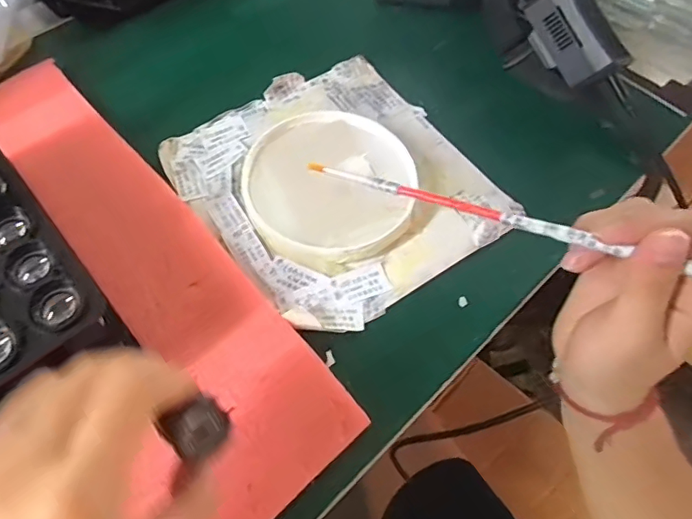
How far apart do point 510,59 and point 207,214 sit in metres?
0.291

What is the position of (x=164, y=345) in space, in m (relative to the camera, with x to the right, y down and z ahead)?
(-0.107, 0.050, 0.289)

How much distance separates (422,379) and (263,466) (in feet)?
0.341

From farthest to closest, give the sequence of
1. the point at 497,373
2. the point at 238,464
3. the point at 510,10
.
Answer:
the point at 497,373
the point at 510,10
the point at 238,464

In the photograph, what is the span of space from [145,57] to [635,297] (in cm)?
47.8

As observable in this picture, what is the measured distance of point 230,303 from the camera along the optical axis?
1.012ft

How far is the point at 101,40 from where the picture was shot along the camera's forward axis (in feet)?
1.572

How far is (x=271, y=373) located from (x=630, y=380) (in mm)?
186

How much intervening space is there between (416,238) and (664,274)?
5.93 inches

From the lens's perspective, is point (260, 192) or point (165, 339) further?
point (260, 192)

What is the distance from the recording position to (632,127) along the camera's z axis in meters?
0.403

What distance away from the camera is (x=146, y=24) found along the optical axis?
1.619ft

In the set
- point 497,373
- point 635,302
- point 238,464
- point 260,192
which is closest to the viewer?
point 635,302

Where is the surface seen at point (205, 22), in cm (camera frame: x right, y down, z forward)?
(-14.7, -24.5, 50.4)

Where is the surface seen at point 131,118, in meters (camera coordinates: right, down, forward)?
(-0.223, -0.145, 0.503)

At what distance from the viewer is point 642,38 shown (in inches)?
17.66

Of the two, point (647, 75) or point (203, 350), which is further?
point (647, 75)

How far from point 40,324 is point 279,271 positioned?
14.7cm

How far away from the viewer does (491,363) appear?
77.7 centimetres

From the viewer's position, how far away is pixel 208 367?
288 mm

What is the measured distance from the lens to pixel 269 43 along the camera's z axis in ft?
1.693

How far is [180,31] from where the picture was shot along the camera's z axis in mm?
502
